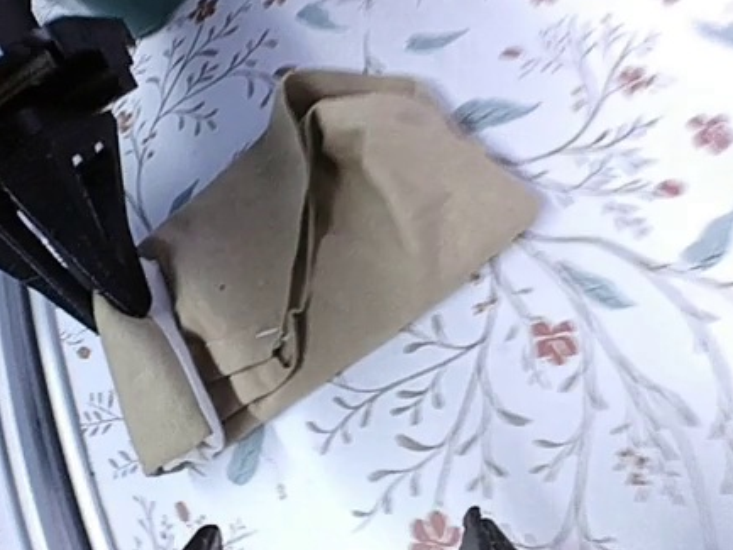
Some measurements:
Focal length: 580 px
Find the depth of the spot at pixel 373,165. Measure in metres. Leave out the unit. 0.186
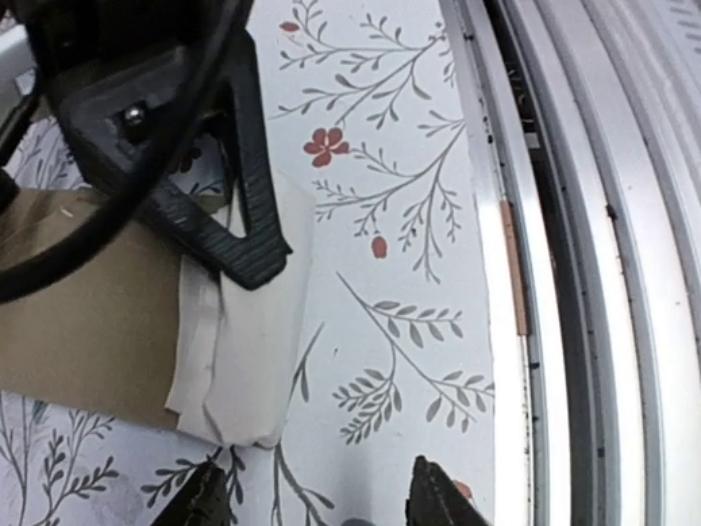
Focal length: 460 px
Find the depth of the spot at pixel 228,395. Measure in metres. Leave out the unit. 0.132
